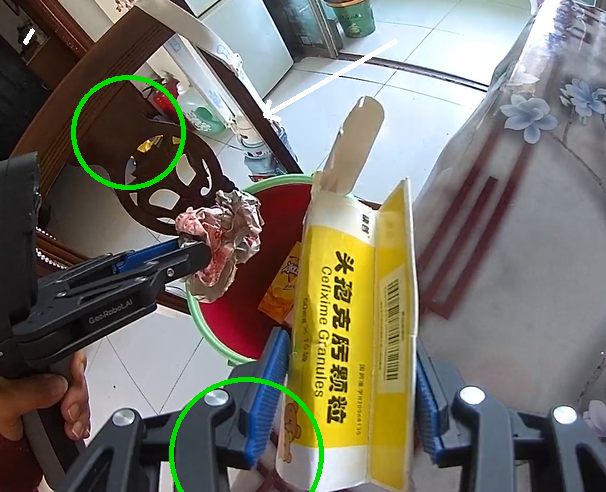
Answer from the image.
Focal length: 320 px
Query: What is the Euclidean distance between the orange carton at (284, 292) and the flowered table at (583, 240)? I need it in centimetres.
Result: 41.5 centimetres
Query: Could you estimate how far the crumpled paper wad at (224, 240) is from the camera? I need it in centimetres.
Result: 23.9 centimetres
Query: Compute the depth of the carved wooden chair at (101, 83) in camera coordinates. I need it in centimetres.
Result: 33.1 centimetres
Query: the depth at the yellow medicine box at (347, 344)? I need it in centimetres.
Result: 10.6 centimetres
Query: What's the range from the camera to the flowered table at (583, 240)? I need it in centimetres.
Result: 17.5 centimetres
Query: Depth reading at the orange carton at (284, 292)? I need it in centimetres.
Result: 50.5 centimetres
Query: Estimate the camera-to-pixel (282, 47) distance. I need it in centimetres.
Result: 148.7 centimetres
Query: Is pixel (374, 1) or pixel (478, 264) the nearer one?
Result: Pixel (478, 264)
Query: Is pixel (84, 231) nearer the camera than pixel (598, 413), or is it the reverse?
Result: Pixel (598, 413)
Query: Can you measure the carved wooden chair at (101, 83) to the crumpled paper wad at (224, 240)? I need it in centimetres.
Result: 31.9 centimetres
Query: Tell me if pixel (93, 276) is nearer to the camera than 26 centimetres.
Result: Yes
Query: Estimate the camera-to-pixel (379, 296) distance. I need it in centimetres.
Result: 11.1 centimetres
